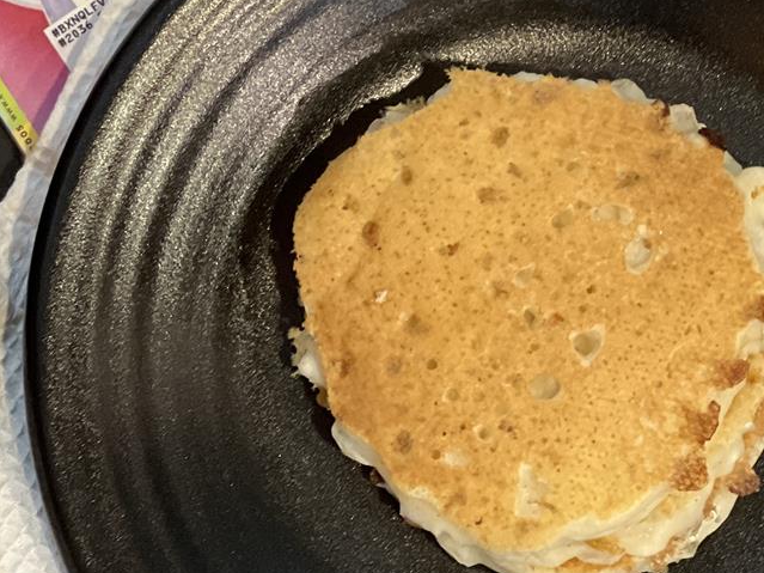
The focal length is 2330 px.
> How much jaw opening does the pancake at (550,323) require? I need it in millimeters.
113 mm
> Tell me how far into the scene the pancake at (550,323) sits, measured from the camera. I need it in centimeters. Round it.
52 cm
